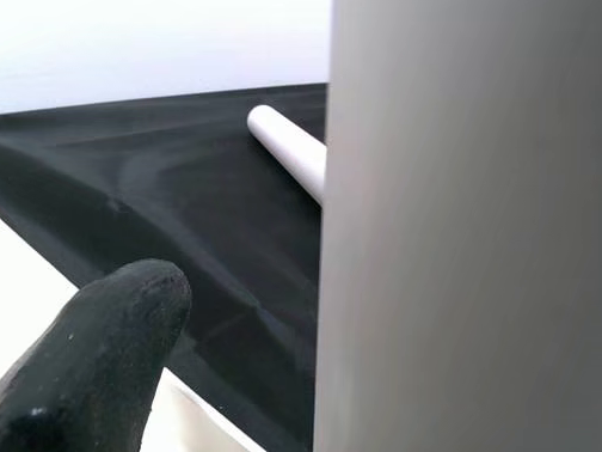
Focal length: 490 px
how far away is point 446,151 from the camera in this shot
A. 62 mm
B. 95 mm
A.
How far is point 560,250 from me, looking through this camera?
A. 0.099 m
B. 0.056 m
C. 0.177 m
B.
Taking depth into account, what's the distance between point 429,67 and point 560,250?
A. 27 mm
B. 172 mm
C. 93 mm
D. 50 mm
A.
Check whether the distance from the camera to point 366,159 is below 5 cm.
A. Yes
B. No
B.
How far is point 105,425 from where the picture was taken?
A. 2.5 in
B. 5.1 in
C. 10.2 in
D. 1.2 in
A.
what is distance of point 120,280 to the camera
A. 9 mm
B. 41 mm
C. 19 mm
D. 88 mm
D.
